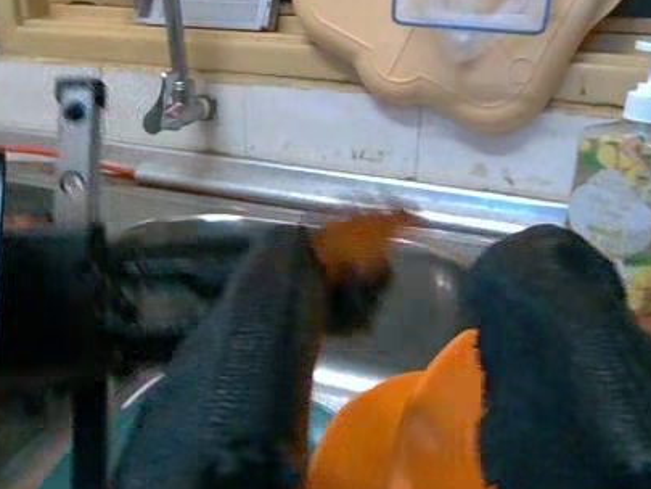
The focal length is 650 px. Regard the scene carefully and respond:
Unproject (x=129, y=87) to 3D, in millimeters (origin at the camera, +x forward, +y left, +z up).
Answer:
(724, 221, 177)

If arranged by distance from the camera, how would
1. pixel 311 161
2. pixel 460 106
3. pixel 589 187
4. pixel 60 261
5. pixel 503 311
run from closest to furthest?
pixel 503 311 < pixel 60 261 < pixel 589 187 < pixel 460 106 < pixel 311 161

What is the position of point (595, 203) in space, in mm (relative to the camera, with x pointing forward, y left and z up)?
(440, -187, 28)

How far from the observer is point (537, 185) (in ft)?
1.88

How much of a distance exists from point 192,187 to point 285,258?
601mm

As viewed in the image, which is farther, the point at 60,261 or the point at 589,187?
the point at 589,187

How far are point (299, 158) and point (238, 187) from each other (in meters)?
0.07

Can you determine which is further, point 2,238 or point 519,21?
point 519,21

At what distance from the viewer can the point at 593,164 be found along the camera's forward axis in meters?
0.44

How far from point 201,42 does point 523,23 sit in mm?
346

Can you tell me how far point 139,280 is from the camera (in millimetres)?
160

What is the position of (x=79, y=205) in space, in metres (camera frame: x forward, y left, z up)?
(0.164, 0.062, 0.010)

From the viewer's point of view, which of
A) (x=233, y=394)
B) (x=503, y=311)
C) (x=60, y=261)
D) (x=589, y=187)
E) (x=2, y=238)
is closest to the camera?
(x=233, y=394)

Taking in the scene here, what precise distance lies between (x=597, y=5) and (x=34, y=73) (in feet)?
2.09

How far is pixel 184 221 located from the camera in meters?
0.60

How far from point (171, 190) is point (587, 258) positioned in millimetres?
633

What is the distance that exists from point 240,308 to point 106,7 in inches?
31.50

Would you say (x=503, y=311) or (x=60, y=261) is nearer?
(x=503, y=311)

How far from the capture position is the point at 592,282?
82 millimetres

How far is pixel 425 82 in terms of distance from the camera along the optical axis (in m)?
0.57

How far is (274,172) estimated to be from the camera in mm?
660

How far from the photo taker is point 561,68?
1.737 feet

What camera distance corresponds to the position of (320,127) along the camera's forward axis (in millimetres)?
641
